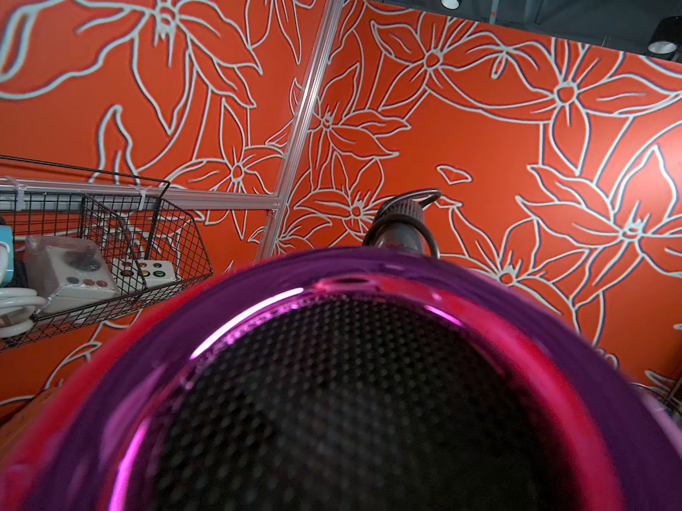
Find the distance between the point at 648,176 and the camera.
Options: 116 cm | 54 cm | 532 cm | 248 cm
54 cm
Please tell me the depth of the point at 582,81 as seen from the camera.
Options: 113 cm | 56 cm | 230 cm | 467 cm
56 cm
Determine the distance from the point at 269,90 to the point at 462,211.
Options: 114 cm | 55 cm
55 cm
The point at 652,128 is how far from the camera?
Options: 25 cm | 239 cm | 53 cm | 112 cm
53 cm
What's the front-to-back distance from the point at 576,129 to the point at 269,90, relative to the camera?
Options: 22 cm | 6 cm | 3 cm | 12 cm
12 cm
Which one is more in the foreground, the point at 315,121 or the point at 462,211?
Options: the point at 462,211 | the point at 315,121
the point at 462,211
